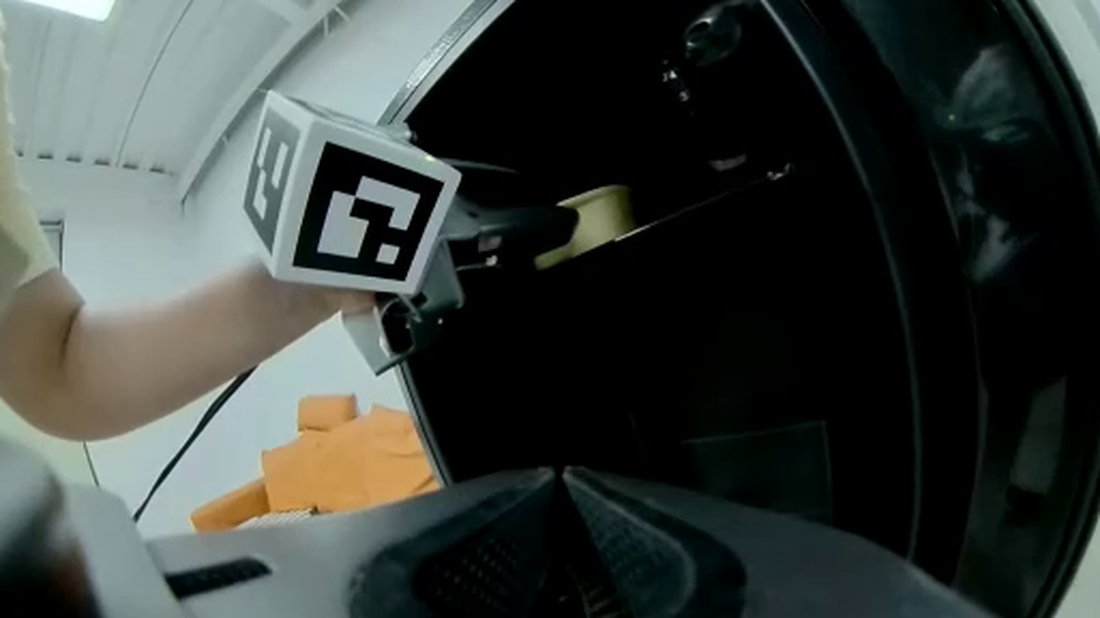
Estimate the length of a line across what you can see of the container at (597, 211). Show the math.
Real size ≈ 4.2 cm
Edge pixels: (569, 198), (591, 247)
Apparent size = √((591 - 569)² + (247 - 198)²) = 54 px
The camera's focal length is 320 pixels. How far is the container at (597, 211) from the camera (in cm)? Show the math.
Distance = focal length × real size / apparent size = 320 × 4.2 / 54 = 24.9 cm
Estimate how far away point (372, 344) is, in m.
0.205
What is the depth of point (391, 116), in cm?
21.3
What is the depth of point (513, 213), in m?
0.196
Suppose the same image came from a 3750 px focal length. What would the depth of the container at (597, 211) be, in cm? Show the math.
Distance = focal length × real size / apparent size = 3750 × 4.2 / 54 = 291.7 cm
